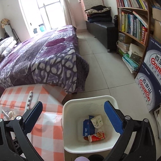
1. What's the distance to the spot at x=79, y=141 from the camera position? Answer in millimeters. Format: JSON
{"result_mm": 373}
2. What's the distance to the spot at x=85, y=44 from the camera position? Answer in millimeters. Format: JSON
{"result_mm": 1274}
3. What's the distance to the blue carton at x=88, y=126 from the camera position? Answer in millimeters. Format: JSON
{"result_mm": 410}
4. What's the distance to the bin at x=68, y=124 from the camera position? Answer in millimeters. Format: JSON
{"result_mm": 299}
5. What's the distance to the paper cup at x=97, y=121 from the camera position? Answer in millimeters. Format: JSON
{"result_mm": 419}
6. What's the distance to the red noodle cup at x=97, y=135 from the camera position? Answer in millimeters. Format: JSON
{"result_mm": 340}
